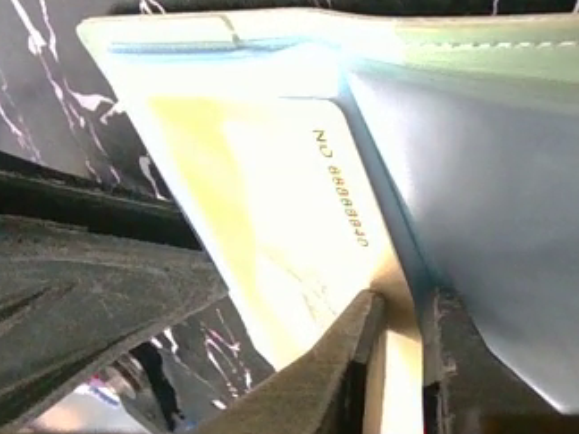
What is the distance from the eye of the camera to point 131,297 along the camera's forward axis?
187 millimetres

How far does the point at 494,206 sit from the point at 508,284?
19 millimetres

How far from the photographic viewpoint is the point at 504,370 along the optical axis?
9.5 cm

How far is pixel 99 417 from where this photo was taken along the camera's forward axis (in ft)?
1.463

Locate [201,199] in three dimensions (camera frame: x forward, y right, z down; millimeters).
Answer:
(184, -19, -4)

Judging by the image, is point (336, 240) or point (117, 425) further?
point (117, 425)

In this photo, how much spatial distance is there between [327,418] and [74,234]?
10.5 cm

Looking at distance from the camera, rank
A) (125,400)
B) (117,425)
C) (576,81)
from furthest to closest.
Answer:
(117,425), (125,400), (576,81)

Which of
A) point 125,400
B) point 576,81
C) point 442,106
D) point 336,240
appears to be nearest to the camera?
point 576,81

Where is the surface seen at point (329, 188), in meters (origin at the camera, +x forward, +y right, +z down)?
(0.158, 0.009, -0.006)

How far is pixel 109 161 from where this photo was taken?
236mm

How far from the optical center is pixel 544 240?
5.01 inches

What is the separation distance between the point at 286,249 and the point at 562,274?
0.073 meters

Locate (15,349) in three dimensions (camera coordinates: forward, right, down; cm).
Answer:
(18.4, -5.8, 2.9)

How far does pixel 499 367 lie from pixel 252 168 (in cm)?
8.8

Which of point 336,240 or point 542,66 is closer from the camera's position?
point 542,66

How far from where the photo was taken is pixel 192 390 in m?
0.331

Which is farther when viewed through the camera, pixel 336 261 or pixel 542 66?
pixel 336 261

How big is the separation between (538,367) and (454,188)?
0.141 feet

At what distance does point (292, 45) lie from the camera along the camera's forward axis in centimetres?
13.9

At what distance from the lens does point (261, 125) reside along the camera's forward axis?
16.0 centimetres

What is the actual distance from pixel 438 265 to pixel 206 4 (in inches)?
2.65

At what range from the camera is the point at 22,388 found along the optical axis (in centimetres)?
19.0
